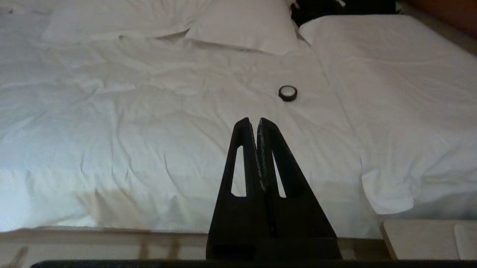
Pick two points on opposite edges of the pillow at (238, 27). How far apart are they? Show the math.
Real size ≈ 39.3 cm
Endpoints: (190, 27), (294, 27)
Apparent size = 294 − 190 = 104 px
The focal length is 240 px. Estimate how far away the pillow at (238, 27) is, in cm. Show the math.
Depth = focal length × real size ÷ apparent size = 240 × 39.3 ÷ 104 = 90.7 cm
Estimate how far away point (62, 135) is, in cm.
57.7
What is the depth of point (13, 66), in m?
0.819
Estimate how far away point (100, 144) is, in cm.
56.3
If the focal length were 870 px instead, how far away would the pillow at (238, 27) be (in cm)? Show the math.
Depth = focal length × real size ÷ apparent size = 870 × 39.3 ÷ 104 = 328.8 cm
